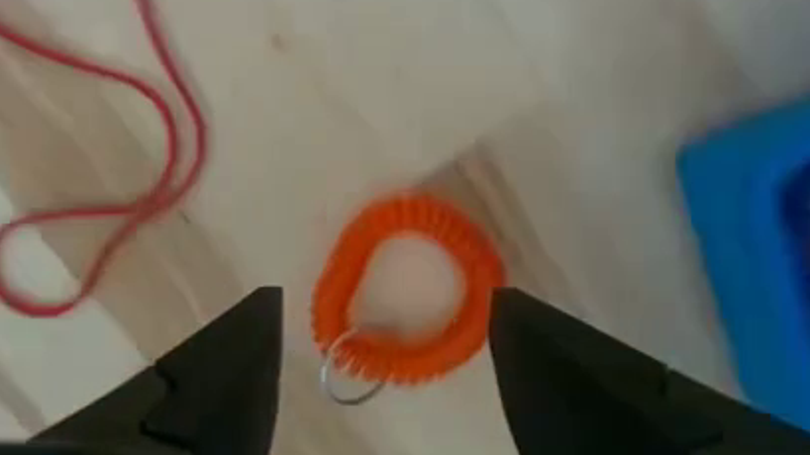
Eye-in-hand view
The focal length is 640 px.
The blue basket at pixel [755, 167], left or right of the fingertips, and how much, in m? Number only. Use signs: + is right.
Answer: +0.067
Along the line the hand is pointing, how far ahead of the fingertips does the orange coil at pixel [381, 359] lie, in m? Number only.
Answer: 0.056
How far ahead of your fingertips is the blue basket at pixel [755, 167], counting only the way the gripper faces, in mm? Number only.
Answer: 15
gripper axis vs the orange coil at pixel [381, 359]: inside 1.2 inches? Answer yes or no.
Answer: no
